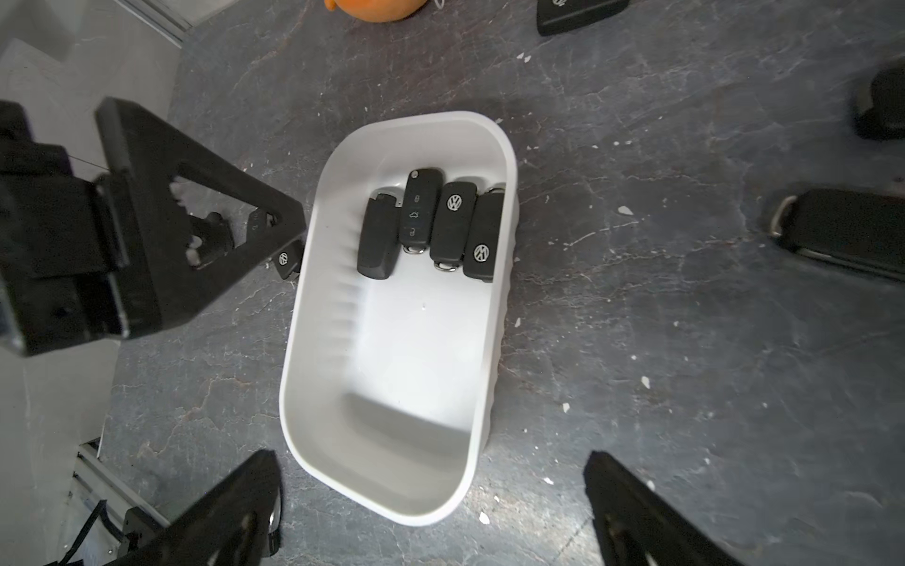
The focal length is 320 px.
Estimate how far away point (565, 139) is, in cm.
24.2
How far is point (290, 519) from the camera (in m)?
0.311
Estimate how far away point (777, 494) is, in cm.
16.7
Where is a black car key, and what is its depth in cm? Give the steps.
Position in the image: (378, 242)
Endpoints: (360, 233), (398, 238)
Span in the image = √((398 − 360)² + (238 − 233)²) = 38 px
True span ≈ 3.6 cm
Depth = focal length × true span / span in the image = 320 × 3.6 / 38 = 30.3 cm
